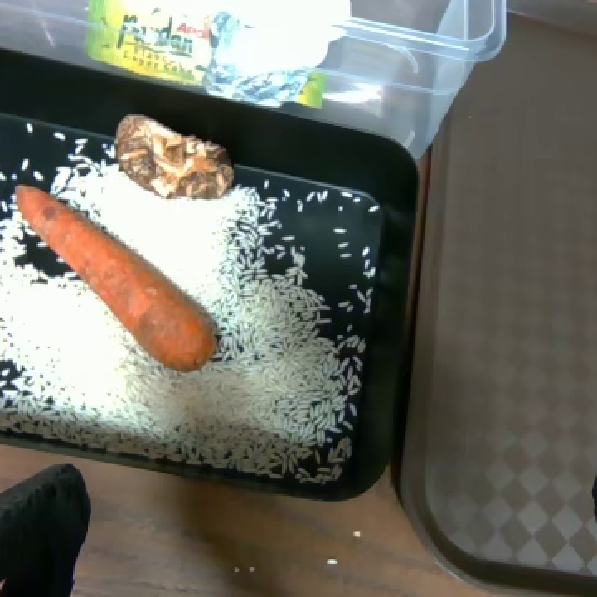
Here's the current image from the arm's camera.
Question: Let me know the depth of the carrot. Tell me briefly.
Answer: Roughly 0.236 metres.

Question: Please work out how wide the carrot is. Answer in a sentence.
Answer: It measures about 0.025 metres.

